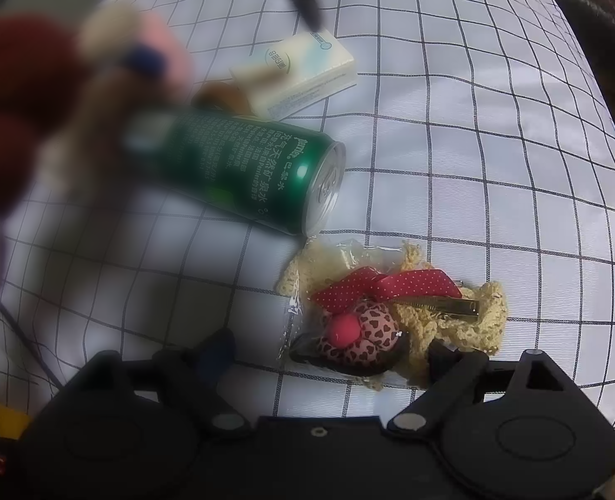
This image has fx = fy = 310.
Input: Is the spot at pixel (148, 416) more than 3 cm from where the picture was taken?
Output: Yes.
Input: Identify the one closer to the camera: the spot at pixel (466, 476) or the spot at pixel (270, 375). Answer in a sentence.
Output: The spot at pixel (466, 476) and the spot at pixel (270, 375) differ in depth, and the closer of them is the spot at pixel (466, 476).
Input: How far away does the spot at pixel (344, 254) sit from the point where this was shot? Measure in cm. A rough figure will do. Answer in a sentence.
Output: As far as I can tell, the spot at pixel (344, 254) is 13 cm from the camera.
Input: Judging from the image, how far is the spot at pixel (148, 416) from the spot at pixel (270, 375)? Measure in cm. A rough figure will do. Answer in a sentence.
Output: As the crow flies, the spot at pixel (148, 416) to the spot at pixel (270, 375) is 8 cm.
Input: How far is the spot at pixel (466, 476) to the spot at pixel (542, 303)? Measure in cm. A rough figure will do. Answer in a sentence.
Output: The spot at pixel (542, 303) lies at a distance from the spot at pixel (466, 476) of about 11 cm.
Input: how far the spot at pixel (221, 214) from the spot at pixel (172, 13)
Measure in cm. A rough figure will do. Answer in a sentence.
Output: Going straight from the spot at pixel (221, 214) to the spot at pixel (172, 13) covers 20 cm.
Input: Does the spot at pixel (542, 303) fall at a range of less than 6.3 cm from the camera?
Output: No.
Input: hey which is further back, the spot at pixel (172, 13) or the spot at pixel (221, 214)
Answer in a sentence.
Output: Between the spot at pixel (172, 13) and the spot at pixel (221, 214), the more distant from the lens is the spot at pixel (172, 13).
